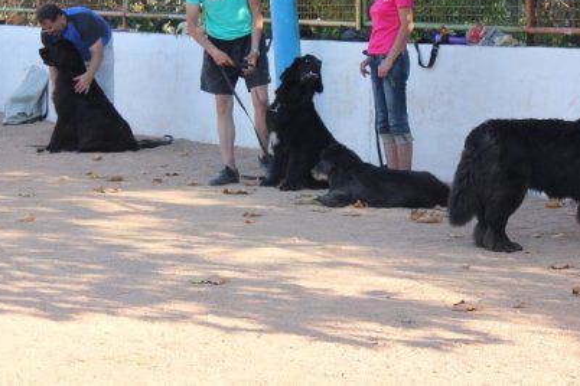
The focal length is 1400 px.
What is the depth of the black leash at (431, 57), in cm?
1115.6
